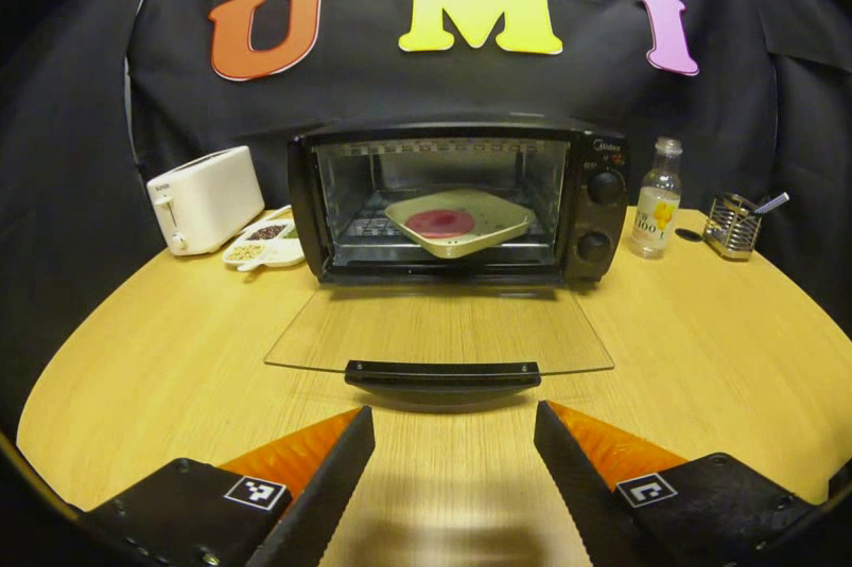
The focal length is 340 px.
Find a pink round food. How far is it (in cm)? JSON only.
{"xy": [439, 224], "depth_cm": 35.8}
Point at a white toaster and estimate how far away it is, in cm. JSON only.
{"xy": [203, 195], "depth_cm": 38.7}
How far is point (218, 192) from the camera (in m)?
0.416
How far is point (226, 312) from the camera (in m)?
0.319
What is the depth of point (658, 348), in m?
0.271
